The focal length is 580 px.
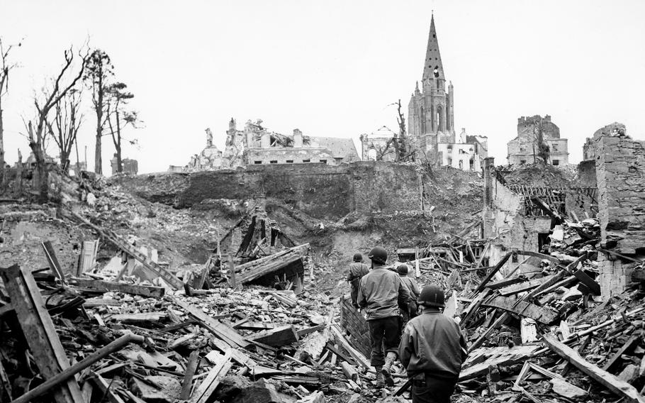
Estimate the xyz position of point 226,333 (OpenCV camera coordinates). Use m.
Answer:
(-1.38, 1.88, 8.34)

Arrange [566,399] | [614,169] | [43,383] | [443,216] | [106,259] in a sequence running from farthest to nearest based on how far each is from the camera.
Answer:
1. [443,216]
2. [106,259]
3. [614,169]
4. [566,399]
5. [43,383]

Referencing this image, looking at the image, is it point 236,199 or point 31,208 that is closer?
point 31,208

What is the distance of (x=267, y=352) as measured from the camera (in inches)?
324

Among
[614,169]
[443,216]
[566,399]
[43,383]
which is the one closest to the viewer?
[43,383]

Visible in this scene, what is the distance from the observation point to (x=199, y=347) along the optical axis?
7219 millimetres

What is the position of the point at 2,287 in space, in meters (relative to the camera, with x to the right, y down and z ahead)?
(-3.16, 0.85, 5.75)

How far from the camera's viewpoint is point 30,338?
4898mm

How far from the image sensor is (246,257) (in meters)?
20.1

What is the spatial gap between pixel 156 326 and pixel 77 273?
22.1ft

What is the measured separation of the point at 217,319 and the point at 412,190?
2983cm

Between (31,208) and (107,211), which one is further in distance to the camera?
(107,211)

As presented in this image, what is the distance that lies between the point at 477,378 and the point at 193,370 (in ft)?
11.1

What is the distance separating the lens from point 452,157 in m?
63.5

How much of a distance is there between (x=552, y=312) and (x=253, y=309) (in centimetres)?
517

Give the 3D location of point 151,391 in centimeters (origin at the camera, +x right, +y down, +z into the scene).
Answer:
(-159, 176, 541)

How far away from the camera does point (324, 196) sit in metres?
37.7

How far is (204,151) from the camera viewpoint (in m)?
50.0

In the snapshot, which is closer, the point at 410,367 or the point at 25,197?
the point at 410,367

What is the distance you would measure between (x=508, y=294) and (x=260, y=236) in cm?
1644

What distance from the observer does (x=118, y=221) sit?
3014 centimetres

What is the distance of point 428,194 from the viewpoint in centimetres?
3847

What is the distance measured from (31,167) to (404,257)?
1784 centimetres
